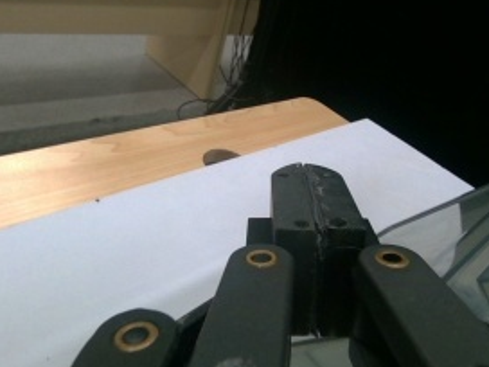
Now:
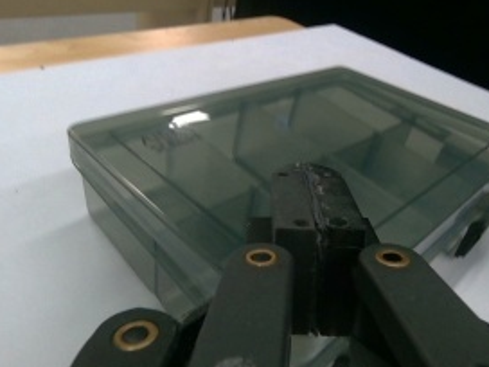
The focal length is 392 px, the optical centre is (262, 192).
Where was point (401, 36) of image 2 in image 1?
[416, 100]
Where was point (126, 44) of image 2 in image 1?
[168, 140]
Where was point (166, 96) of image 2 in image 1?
[221, 237]
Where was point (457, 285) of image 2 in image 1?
out of view
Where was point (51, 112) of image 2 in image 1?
[113, 271]
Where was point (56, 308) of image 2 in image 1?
out of view
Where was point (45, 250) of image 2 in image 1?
out of view
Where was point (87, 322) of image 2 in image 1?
out of view
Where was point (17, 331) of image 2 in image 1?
out of view
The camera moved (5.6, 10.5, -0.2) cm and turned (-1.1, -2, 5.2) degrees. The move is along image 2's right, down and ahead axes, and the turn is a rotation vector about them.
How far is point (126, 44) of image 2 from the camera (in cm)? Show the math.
In image 1: (168, 140)
Lens distortion: small
Without the rotation = (168, 140) rotated by (1.1, 2, -5.2) degrees = (177, 141)
Shift in y = 141 − 44 = 97 px
Pixels from centre = 141 − 192 = -51 px
Depth = (focal length × move down − pixels from centre × move ahead) ÷ shift = (392 × 10.5 − (-51) × (-0.2)) ÷ 97 = (4116 − 10.2) ÷ 97 = 4105.8 ÷ 97 = 42.3 cm
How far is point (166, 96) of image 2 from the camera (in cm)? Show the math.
In image 1: (221, 237)
Lens distortion: small
Without the rotation = (221, 237) rotated by (1.1, 2, -5.2) degrees = (239, 232)
Shift in y = 232 − 96 = 136 px
Pixels from centre = 232 − 192 = 40 px
Depth = (focal length × move down − pixels from centre × move ahead) ÷ shift = (392 × 10.5 − 40 × (-0.2)) ÷ 136 = (4116 − (-8)) ÷ 136 = 4124 ÷ 136 = 30.3 cm
